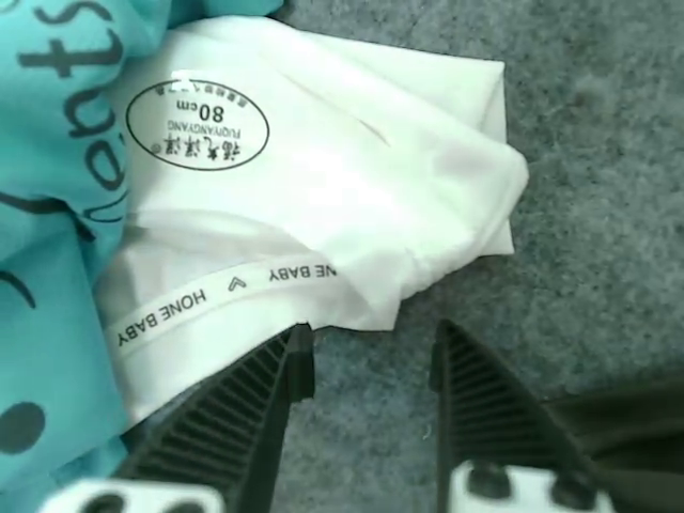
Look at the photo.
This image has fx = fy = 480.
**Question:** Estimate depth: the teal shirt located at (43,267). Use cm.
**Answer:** 11.5 cm.

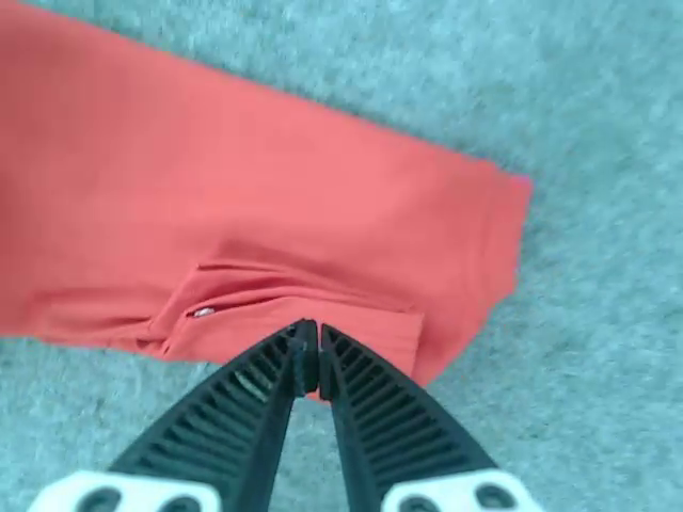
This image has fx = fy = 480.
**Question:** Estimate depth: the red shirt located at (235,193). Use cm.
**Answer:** 22.9 cm.

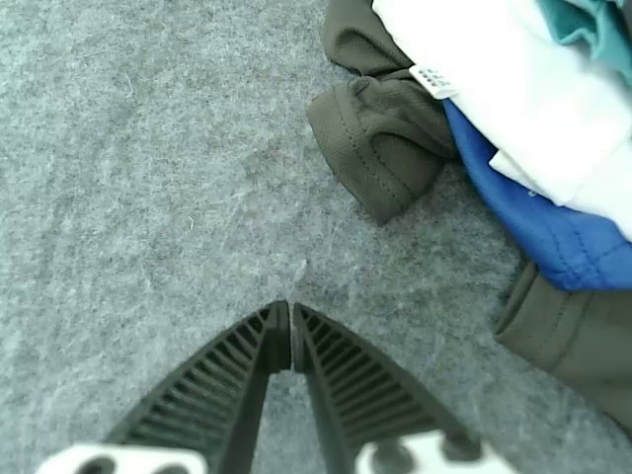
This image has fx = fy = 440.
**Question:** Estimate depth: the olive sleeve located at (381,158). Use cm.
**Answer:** 16.2 cm.

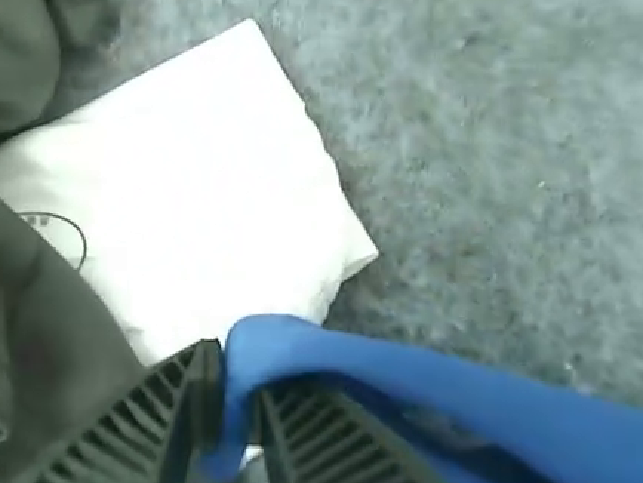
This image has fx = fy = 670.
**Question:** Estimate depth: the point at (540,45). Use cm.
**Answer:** 18.4 cm.

